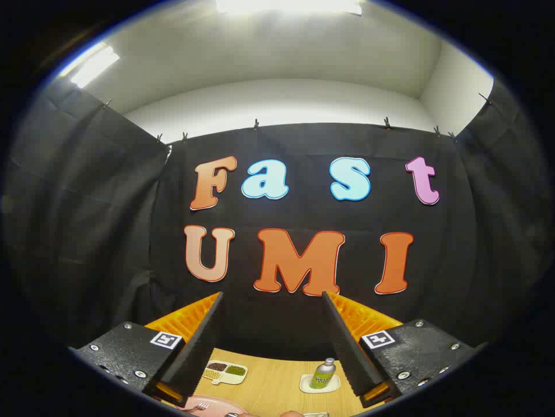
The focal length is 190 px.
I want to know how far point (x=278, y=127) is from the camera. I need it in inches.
39.3 in
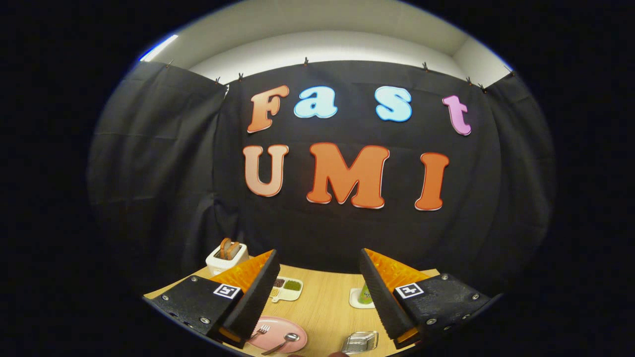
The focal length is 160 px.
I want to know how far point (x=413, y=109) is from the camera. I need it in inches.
24.2 in
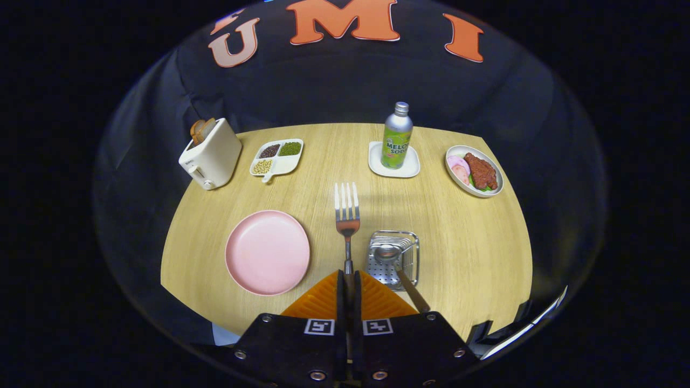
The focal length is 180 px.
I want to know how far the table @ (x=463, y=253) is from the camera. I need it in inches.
11.8 in
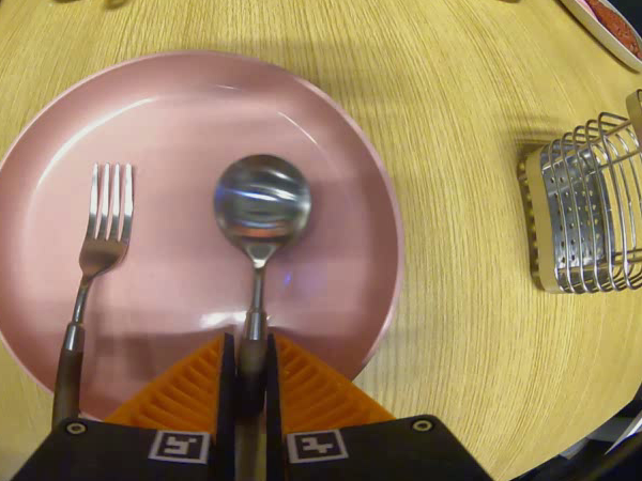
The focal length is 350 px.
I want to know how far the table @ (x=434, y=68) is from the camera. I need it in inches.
7.9 in
